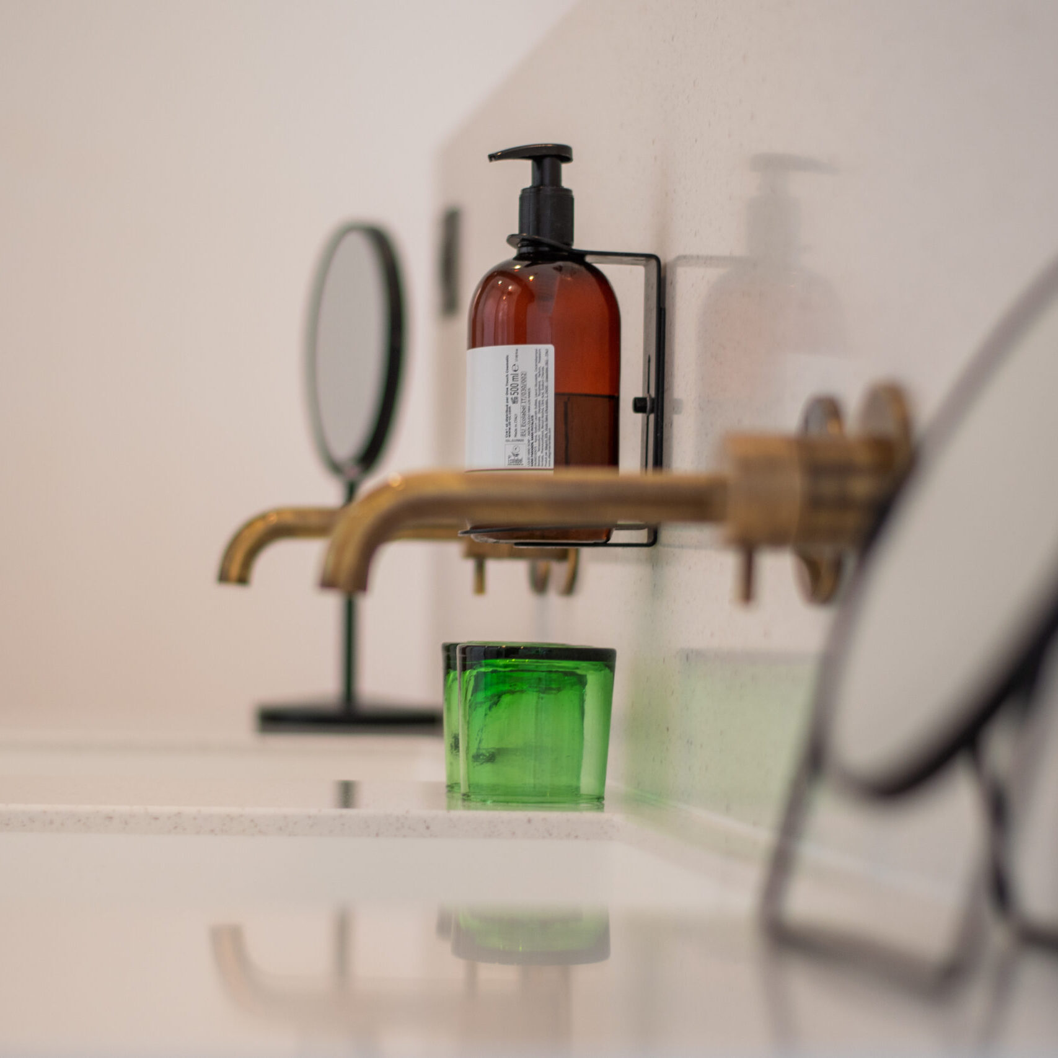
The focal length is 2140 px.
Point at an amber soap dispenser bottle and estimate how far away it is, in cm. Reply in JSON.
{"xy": [543, 346], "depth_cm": 108.1}
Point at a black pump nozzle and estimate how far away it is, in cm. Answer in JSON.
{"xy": [544, 191], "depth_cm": 110.7}
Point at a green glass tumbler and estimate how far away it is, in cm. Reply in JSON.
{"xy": [534, 722], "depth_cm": 110.8}
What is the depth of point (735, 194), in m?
1.076
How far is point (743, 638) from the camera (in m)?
1.043
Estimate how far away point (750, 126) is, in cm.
105.9
